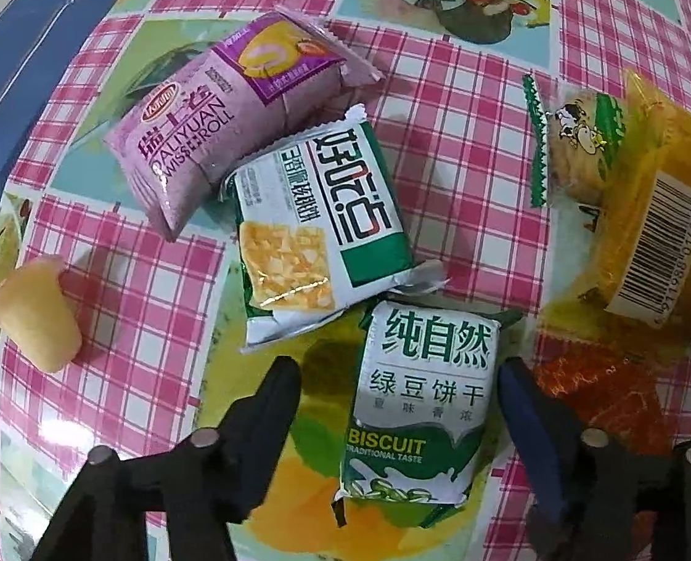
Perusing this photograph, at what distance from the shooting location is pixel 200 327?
0.444 ft

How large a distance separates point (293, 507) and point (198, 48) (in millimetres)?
214

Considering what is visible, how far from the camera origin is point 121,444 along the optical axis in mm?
127

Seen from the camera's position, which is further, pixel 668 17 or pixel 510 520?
pixel 668 17

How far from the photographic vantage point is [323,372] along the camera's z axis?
5.13 inches

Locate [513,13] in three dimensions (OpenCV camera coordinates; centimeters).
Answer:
(8.7, -14.8, 15.5)

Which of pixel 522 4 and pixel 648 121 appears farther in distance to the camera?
pixel 522 4

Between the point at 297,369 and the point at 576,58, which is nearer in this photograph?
the point at 297,369

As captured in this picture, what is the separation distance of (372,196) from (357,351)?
0.176 ft

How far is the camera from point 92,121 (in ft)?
0.516

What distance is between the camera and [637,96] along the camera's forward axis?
0.095 meters

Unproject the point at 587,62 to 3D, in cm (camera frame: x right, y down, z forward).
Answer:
(12.8, -11.9, 14.9)

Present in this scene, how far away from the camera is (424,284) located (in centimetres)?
11.3

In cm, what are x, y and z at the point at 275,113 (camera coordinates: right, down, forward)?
(-2.6, -5.9, 12.4)

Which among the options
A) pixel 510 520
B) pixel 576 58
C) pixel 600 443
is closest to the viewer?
pixel 600 443

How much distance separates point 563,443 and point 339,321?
84mm

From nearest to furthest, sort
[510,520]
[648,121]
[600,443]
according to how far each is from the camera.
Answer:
[600,443] → [648,121] → [510,520]

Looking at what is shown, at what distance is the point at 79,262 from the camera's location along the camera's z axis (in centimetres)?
14.3

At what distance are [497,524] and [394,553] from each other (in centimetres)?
4.1

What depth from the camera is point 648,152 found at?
0.294 feet

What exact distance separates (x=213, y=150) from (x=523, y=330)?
12.9 cm

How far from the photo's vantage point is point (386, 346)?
0.108m

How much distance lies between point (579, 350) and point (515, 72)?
133 mm
